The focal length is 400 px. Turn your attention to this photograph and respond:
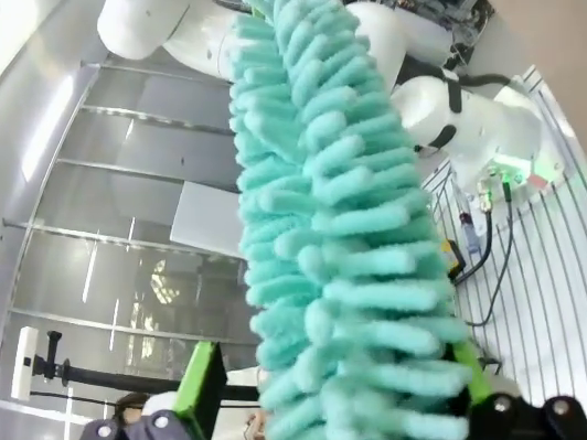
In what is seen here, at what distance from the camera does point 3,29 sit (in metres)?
1.651

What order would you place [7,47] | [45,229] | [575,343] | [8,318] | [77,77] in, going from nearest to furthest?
1. [575,343]
2. [7,47]
3. [8,318]
4. [45,229]
5. [77,77]

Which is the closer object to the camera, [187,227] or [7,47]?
[187,227]

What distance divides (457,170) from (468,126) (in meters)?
0.122

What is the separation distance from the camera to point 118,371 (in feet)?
7.192

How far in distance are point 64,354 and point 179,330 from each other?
79.3 cm

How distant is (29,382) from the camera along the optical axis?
31.0 cm

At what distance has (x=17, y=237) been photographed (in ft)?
7.603

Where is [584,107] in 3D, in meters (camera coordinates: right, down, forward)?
(0.340, -0.136, 0.363)

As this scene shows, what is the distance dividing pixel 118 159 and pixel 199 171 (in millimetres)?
668

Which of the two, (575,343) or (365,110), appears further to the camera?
(575,343)

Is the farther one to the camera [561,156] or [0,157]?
[0,157]

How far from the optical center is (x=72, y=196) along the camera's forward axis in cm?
263.2

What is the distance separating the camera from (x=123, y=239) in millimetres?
2621

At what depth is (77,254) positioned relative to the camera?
96.87 inches

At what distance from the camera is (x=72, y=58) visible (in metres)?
2.952

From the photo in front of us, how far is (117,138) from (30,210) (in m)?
0.938

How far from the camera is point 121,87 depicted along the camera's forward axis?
10.773 ft

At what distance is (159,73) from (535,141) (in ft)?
11.902

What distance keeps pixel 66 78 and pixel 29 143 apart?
802 millimetres

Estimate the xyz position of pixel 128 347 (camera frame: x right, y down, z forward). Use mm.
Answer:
(-1061, 807, 2291)

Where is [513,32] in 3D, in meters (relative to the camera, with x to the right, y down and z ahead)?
(0.330, -0.289, 0.489)

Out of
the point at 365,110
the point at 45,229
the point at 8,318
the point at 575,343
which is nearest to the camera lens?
the point at 365,110
